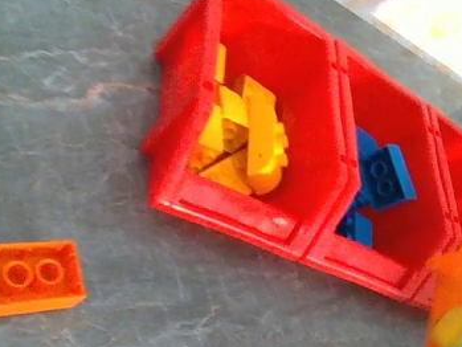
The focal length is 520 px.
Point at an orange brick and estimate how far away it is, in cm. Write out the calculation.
Location: (21, 277)
Endpoints: (25, 243), (33, 311)
Apparent size = √((33 − 25)² + (311 − 243)²) = 68 px
Actual size ≈ 3.4 cm
Distance from the camera = focal length × actual size ÷ apparent size = 520 × 3.4 ÷ 68 = 26.0 cm
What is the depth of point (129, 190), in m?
0.338
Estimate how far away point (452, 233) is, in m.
0.406
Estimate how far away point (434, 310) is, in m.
0.296
